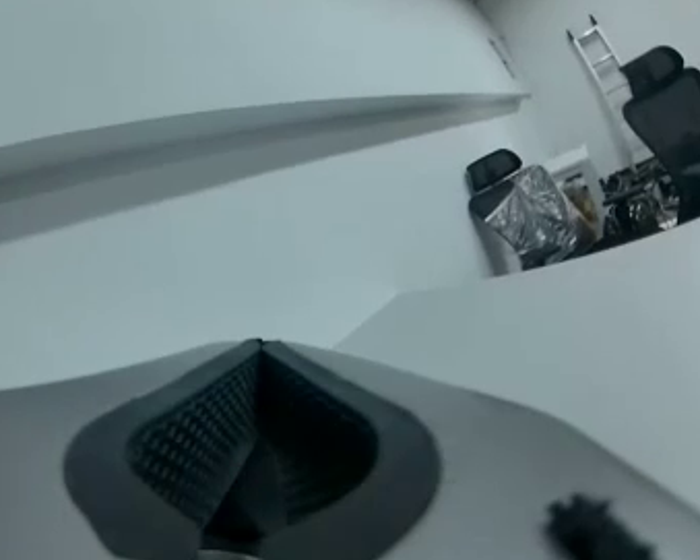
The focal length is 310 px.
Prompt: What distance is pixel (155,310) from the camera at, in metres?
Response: 0.657 m

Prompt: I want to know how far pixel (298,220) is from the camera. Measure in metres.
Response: 0.958 m

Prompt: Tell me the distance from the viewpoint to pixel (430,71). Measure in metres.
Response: 1.456 m

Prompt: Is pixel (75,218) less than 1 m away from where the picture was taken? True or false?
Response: true

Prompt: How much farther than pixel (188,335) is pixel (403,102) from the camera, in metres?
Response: 0.606 m

